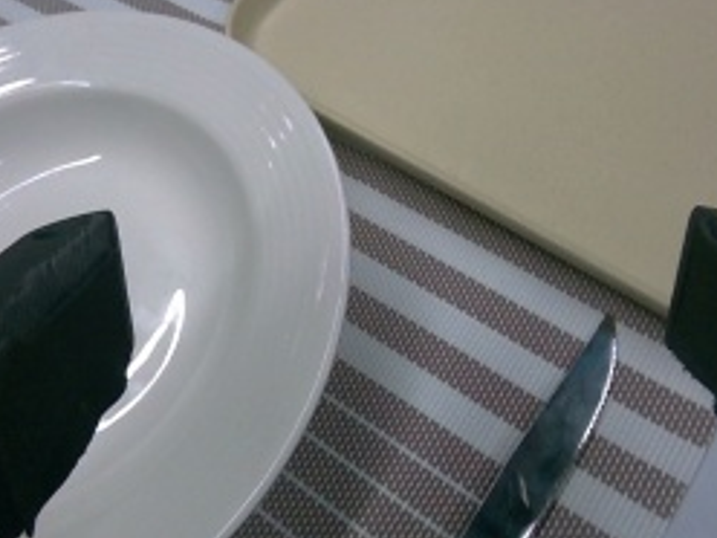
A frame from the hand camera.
Q: Tell me which of the glossy white ceramic plate at (30, 174) and the woven striped placemat at (438, 351) sits nearer to the lens.
A: the woven striped placemat
Q: Tell me which of the surface at (339, 39) and the surface at (287, 519) sits nearer to the lens.
A: the surface at (287, 519)
Q: Tell me which of the surface at (383, 27) and the surface at (278, 235) sits nearer to the lens.
A: the surface at (278, 235)
Q: Tell me which of the surface at (137, 33) and the surface at (73, 527) sits nearer to the lens.
A: the surface at (73, 527)
Q: From the glossy white ceramic plate at (30, 174), how far is the knife at (530, 472)?
A: 7.8 inches
Q: If you stretched a string from the woven striped placemat at (438, 351) straight to the surface at (302, 261), how long would it be?
A: 2.0 inches
